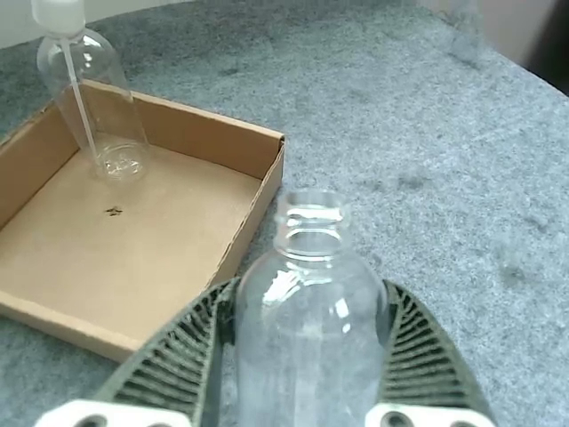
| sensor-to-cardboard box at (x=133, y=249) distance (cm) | 24.6 |
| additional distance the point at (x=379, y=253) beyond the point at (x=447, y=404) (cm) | 17.5 |
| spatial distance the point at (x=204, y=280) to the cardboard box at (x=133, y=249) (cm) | 5.0 |
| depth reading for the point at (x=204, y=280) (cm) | 23.6 |
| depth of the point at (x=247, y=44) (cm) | 39.0 |
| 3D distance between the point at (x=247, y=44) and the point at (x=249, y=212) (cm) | 23.3 |
